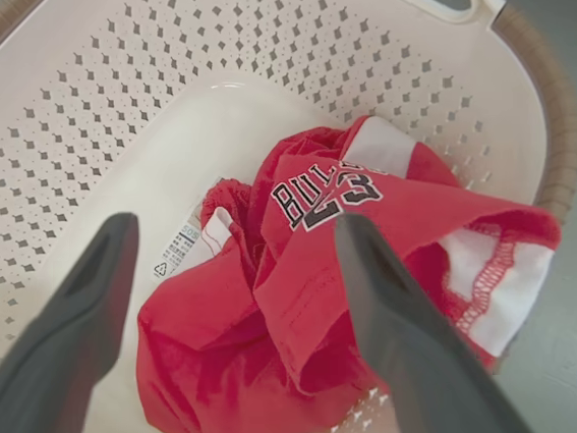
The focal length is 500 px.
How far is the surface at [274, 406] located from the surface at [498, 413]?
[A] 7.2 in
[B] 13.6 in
[A]
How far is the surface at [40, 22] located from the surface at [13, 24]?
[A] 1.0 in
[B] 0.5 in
[B]
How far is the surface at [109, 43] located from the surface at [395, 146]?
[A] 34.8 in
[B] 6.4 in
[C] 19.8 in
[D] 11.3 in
[B]
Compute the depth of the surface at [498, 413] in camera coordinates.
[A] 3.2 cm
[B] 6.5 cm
[B]
